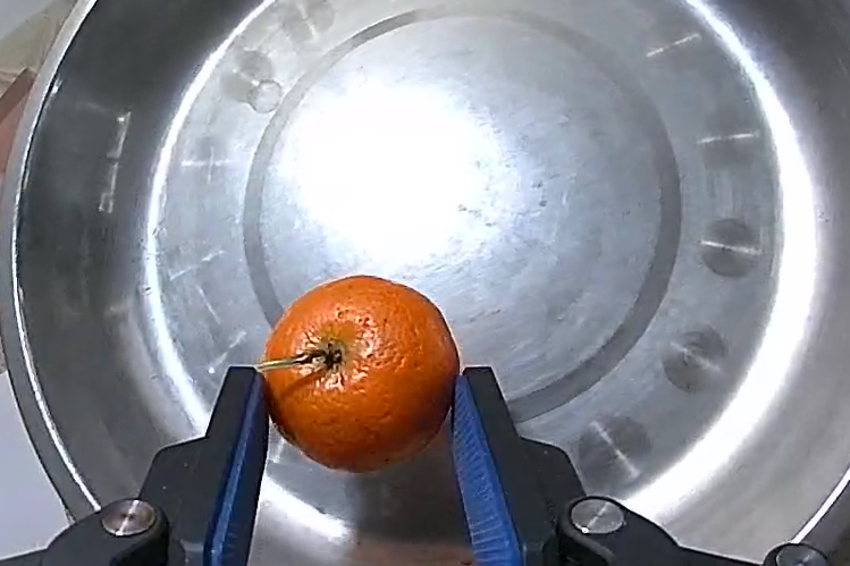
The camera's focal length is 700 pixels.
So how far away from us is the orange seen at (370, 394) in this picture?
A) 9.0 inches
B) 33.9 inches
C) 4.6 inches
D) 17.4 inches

C)

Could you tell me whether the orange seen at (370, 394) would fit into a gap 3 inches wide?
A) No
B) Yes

B)

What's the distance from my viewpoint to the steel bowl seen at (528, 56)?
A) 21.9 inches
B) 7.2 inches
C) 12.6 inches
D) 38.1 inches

B)

